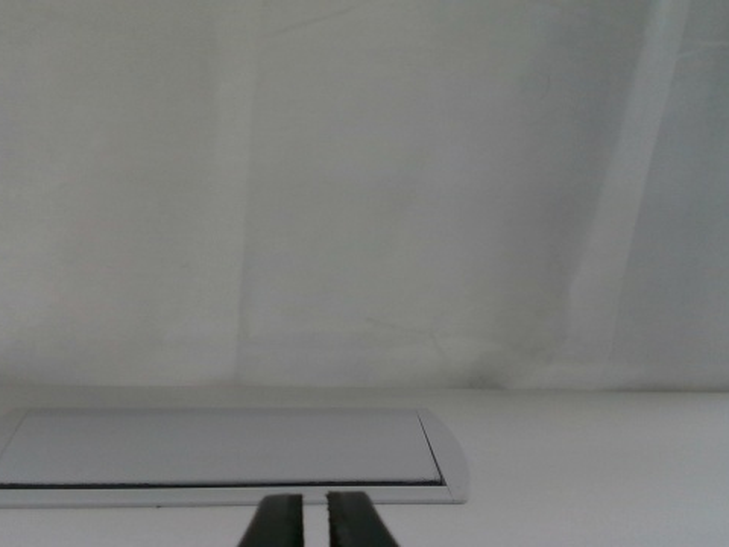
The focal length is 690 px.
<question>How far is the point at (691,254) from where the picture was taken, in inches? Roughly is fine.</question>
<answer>23in</answer>
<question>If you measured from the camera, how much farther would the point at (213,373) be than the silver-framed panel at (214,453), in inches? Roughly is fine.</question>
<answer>4in</answer>
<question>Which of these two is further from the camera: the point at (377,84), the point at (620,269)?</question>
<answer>the point at (620,269)</answer>
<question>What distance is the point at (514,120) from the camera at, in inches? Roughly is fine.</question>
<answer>21in</answer>
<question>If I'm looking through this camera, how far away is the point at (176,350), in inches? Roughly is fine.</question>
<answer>22in</answer>
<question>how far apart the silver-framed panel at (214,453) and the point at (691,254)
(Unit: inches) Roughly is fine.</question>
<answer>16in</answer>
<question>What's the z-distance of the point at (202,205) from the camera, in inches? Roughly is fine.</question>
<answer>20in</answer>
